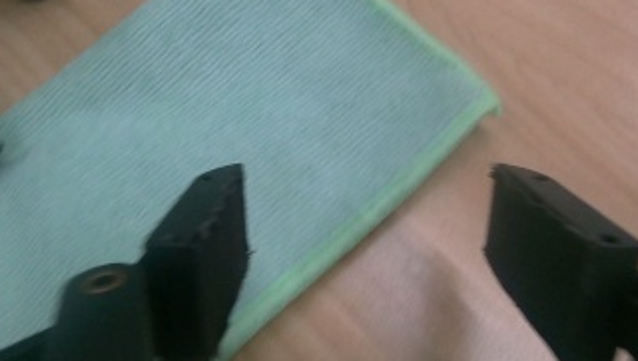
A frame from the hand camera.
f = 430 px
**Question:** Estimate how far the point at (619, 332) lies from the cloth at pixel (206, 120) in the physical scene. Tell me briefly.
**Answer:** Somewhere around 129 mm.

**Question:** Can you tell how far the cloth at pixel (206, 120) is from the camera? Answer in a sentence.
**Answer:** Its depth is about 151 mm.

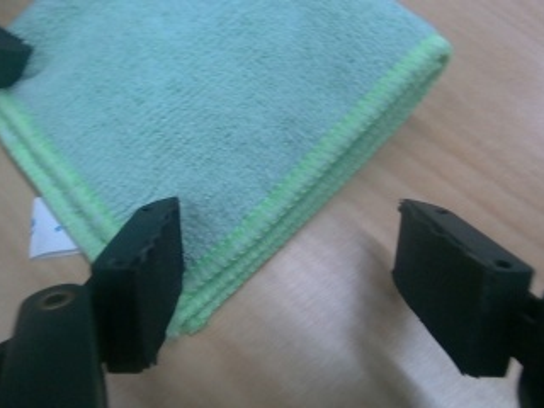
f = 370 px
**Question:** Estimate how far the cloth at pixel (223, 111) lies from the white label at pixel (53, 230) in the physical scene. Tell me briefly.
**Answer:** Somewhere around 66 mm.

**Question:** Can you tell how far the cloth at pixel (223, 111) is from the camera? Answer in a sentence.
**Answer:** Its depth is about 103 mm.

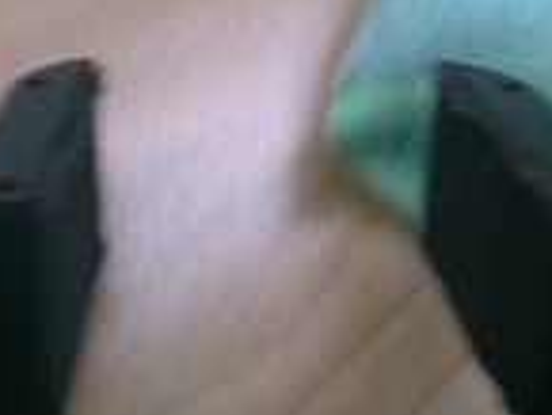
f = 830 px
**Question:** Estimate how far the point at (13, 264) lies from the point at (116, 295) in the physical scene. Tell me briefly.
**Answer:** Somewhere around 41 mm.

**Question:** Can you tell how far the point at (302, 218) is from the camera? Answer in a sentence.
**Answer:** Its depth is about 124 mm.

